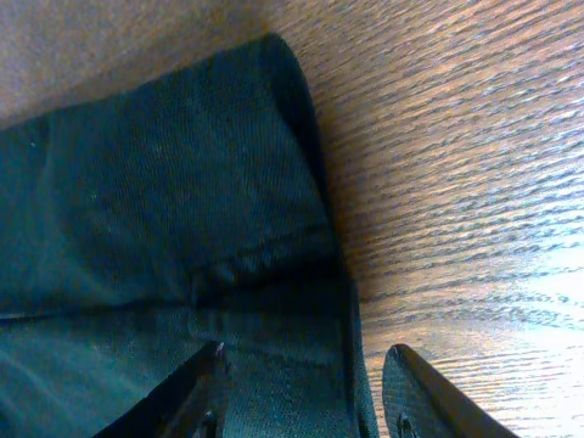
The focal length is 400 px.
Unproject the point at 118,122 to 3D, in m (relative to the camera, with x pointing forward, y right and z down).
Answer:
(0.126, -0.055, -0.031)

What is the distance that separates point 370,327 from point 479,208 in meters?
0.05

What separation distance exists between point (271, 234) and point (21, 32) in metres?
0.11

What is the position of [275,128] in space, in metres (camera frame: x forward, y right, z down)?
(0.106, -0.004, -0.024)

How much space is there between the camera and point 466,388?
0.11 m

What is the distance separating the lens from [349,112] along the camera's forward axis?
101 mm

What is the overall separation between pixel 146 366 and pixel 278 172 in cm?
9.1

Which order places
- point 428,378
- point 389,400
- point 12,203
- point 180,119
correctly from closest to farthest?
point 428,378
point 389,400
point 180,119
point 12,203

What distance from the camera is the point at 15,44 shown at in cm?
13.8

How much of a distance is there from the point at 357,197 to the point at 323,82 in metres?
0.03

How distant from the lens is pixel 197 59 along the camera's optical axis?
0.371 ft

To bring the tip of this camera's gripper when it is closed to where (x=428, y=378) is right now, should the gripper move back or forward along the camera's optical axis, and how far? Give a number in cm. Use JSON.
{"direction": "back", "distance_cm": 2.3}

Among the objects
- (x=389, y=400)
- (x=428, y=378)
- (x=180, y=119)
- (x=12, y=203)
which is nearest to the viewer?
(x=428, y=378)

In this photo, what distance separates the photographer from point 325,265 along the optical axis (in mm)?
114

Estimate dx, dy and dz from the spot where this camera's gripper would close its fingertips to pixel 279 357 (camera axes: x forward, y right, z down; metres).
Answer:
(0.026, -0.007, 0.008)

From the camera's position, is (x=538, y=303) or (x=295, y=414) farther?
(x=295, y=414)

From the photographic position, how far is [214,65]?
10.9 cm

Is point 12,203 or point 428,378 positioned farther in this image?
point 12,203

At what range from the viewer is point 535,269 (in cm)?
9.4

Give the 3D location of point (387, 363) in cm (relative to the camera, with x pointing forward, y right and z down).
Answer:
(9.5, 2.3, 3.5)

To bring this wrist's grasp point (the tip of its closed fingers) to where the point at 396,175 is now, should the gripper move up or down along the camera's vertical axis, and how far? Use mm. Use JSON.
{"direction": "up", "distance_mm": 46}

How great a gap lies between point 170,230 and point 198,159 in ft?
0.09

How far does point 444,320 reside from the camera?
10.7 cm

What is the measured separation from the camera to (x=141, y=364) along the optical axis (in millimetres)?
147

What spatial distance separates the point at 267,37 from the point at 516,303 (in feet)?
0.31

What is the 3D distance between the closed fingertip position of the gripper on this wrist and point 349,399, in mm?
30

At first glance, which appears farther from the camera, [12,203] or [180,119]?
[12,203]
